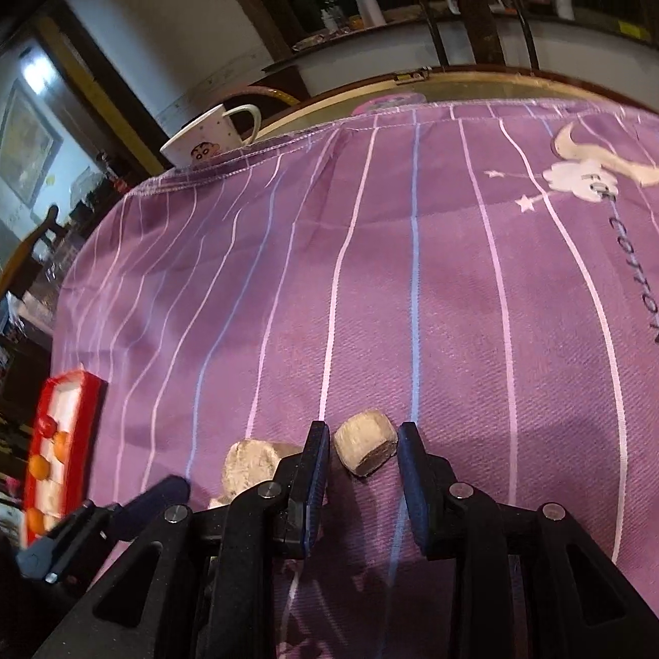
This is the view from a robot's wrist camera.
The true width of the small chunk @ 366,449 is 1.0 inches.
The distance between the lens and the small chunk @ 366,449 is 4.3 inches.
